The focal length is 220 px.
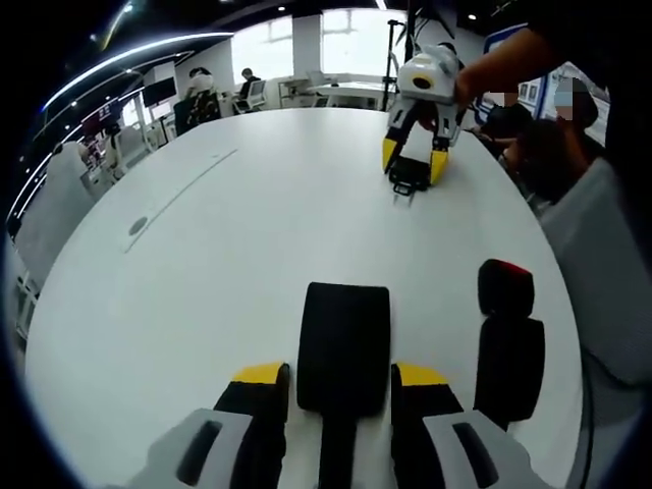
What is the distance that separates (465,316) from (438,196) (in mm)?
163

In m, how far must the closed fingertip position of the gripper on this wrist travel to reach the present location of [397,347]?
0.041

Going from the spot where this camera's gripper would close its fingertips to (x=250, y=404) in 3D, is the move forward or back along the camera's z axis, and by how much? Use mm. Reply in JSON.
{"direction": "back", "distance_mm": 54}

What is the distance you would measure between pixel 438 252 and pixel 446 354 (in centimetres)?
9.5

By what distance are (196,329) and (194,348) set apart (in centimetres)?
1.6

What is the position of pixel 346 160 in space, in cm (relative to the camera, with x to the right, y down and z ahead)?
(1.7, -15.0, 30.1)

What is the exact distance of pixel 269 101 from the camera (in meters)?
3.081

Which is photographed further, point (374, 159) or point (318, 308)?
point (374, 159)

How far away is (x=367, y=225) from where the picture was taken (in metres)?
0.206

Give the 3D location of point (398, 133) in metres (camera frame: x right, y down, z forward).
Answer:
(0.086, -0.171, 0.249)

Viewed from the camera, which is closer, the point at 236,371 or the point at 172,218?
the point at 236,371

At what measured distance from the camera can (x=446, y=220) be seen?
213 mm

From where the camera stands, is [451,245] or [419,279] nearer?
[419,279]

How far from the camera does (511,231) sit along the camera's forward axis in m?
0.205

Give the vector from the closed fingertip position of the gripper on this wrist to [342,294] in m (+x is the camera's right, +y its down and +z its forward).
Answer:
(0.000, -0.039, 0.002)

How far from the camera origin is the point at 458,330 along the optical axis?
0.445 feet

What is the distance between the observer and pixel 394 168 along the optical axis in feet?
0.813

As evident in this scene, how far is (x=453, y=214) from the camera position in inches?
8.70

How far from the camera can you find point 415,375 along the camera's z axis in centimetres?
8.6

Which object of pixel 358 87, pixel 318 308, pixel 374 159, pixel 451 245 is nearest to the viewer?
pixel 318 308

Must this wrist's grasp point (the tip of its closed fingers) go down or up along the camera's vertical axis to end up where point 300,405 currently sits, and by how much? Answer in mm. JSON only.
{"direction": "down", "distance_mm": 18}

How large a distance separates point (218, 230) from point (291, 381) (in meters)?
0.172

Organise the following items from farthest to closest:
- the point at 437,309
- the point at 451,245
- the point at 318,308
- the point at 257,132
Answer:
the point at 257,132 > the point at 451,245 > the point at 437,309 > the point at 318,308

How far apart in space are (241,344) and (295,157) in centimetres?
28.8

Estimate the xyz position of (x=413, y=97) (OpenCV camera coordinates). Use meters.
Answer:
(0.108, -0.229, 0.226)

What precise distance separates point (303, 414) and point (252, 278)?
11.2cm

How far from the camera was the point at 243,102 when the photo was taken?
2.504 m
